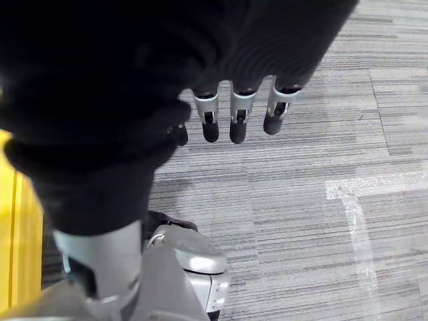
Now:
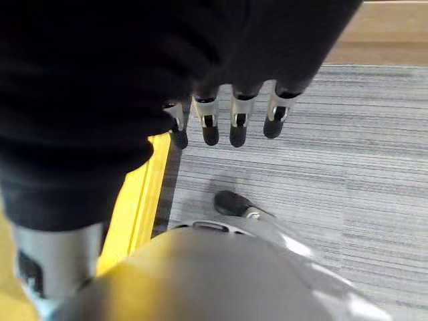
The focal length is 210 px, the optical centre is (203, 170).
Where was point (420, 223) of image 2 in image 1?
[307, 198]
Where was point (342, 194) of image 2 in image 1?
[247, 188]
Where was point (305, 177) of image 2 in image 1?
[214, 179]
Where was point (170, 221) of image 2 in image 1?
hidden
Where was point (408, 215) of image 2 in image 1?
[298, 193]
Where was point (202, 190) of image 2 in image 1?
hidden
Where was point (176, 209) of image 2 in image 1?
hidden
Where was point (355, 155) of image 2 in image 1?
[250, 151]
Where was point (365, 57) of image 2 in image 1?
hidden
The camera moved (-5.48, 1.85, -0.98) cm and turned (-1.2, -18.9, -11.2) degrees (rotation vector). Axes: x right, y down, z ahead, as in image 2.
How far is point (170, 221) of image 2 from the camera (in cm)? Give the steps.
Match in image 1: hidden, so can't triangulate
Depth ≈ 61.8 cm
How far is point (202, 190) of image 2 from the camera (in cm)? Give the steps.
Match in image 1: hidden, so can't triangulate
Depth ≈ 61.2 cm
